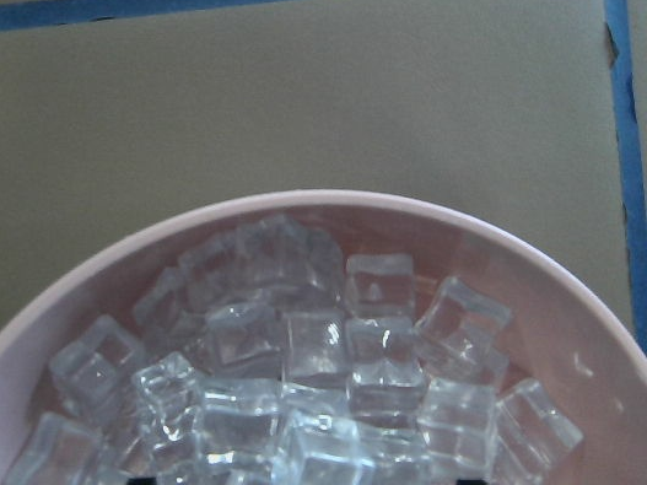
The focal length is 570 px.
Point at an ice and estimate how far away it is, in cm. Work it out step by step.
Pixel: (381, 281)
Endpoints: (344, 286), (414, 286)
Size in the image = 414 - 344 = 70 px
Real size ≈ 2.3 cm
Distance from the camera = focal length * real size / size in the image = 570 * 2.3 / 70 = 18.7 cm
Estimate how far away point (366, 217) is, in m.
0.152
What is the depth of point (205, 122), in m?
0.228
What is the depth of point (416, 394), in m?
0.180
